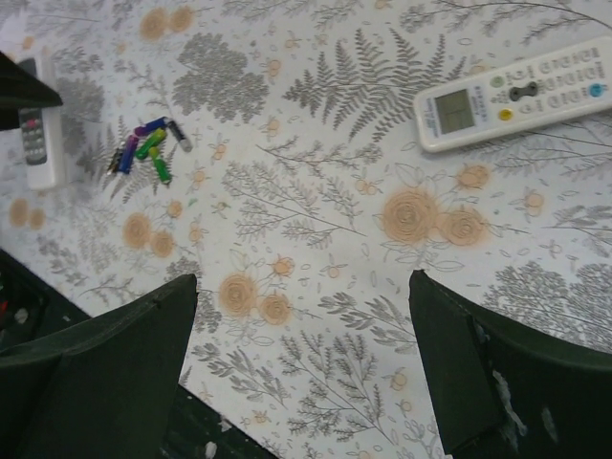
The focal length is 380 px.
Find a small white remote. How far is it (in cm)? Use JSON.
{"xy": [561, 85], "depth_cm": 24.6}
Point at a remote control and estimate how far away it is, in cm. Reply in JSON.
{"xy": [41, 123], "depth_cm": 37.2}
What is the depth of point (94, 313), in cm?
42.4
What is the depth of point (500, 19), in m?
0.285
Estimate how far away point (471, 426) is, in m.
0.093
